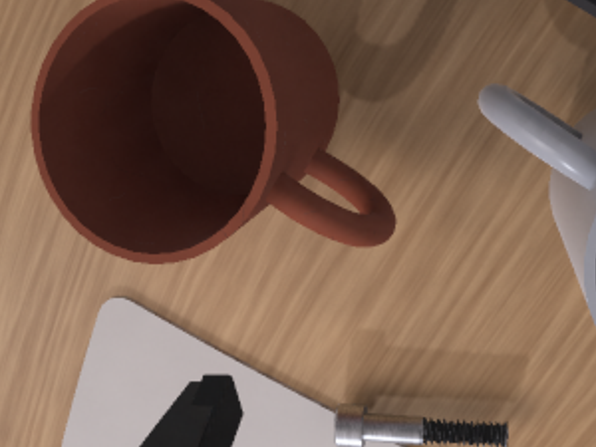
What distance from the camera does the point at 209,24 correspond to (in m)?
0.259

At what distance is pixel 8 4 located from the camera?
0.929ft

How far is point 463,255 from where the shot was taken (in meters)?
0.260

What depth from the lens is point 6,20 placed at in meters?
0.285

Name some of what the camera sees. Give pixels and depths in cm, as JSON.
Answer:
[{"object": "bolt", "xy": [410, 430], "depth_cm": 26.6}]

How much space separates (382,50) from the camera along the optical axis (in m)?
0.249

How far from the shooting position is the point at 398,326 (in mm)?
274

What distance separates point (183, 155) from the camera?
0.274 meters

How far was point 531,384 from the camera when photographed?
266mm
